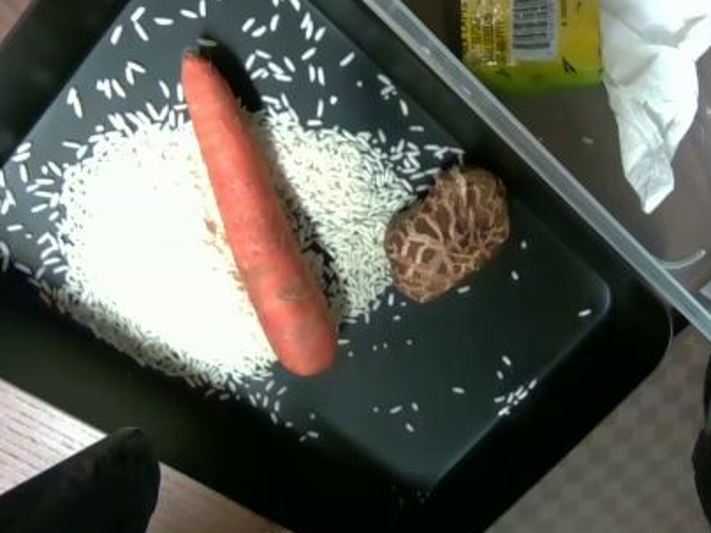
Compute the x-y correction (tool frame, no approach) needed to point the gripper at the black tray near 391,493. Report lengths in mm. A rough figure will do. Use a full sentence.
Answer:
Aligning the claw with the black tray near 391,493 in the tool frame takes 19mm left and 180mm down.
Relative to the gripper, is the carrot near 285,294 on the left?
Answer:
yes
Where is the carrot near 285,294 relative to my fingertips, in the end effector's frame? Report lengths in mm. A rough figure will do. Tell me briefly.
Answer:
Shift 56mm left, 43mm down and 127mm forward.
